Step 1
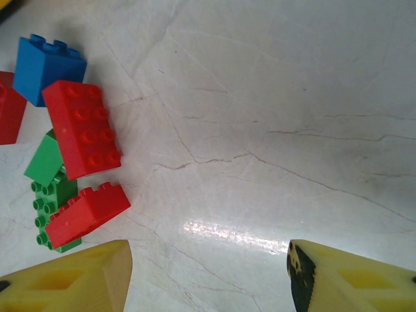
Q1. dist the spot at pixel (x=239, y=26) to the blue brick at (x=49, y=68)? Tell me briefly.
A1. 0.13m

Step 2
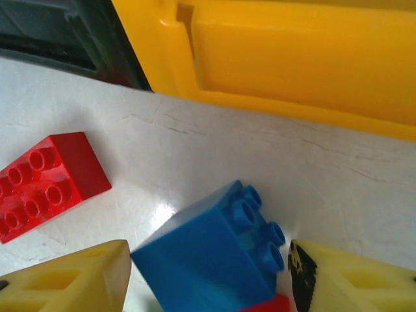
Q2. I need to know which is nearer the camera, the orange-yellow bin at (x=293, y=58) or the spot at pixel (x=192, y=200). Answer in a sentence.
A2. Pretty sure it's the orange-yellow bin at (x=293, y=58).

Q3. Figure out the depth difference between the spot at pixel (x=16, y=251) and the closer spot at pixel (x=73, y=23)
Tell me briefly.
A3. 0.10m behind.

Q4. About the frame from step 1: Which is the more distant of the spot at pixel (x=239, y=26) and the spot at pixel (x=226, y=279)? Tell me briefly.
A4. the spot at pixel (x=226, y=279)

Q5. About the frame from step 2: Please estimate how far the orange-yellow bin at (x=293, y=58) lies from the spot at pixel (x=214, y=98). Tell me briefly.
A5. Looks like 0.02m.

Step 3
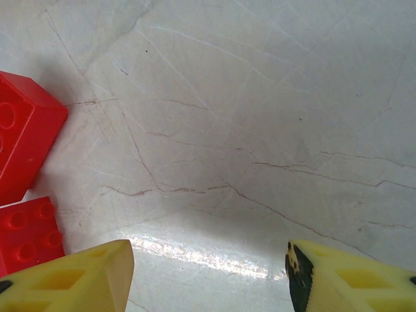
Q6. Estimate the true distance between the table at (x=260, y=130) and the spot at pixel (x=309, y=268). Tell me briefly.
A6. Best guess: 0.06m.

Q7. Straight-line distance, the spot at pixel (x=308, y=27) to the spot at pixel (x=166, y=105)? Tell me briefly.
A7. Roughly 0.07m in a straight line.

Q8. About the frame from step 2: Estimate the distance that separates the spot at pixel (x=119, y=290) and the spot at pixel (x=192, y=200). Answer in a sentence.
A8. The distance is about 0.04m.

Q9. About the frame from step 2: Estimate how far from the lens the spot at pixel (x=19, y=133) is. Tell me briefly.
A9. 0.14m or so.

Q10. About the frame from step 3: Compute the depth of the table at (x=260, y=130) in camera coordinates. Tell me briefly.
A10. Approximately 0.11m.

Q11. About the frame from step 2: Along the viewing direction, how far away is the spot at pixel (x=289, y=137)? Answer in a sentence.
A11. The spot at pixel (x=289, y=137) sits about 0.09m away.

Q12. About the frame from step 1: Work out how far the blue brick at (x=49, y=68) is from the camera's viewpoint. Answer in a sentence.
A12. It's 0.17m away.

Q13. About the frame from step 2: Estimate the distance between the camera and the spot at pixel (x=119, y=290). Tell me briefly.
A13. Somewhere near 0.08m.

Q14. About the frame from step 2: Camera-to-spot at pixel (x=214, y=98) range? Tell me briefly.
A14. Roughly 0.07m.

